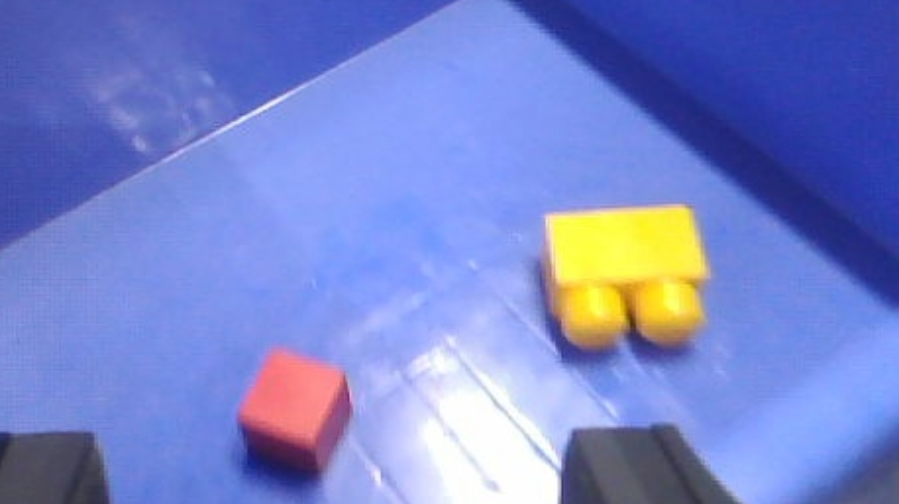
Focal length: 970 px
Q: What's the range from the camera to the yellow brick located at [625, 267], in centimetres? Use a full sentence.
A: In this image, the depth of the yellow brick located at [625, 267] is roughly 40.1 centimetres.
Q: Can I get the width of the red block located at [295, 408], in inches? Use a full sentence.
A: The width across the red block located at [295, 408] works out to 1.6 inches.
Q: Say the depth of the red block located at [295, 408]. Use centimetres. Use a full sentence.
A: In camera coordinates, the red block located at [295, 408] has a depth of 38.2 centimetres.
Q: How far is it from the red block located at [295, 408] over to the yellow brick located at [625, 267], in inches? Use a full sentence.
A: A string stretched from the red block located at [295, 408] to the yellow brick located at [625, 267] would measure 5.8 inches.
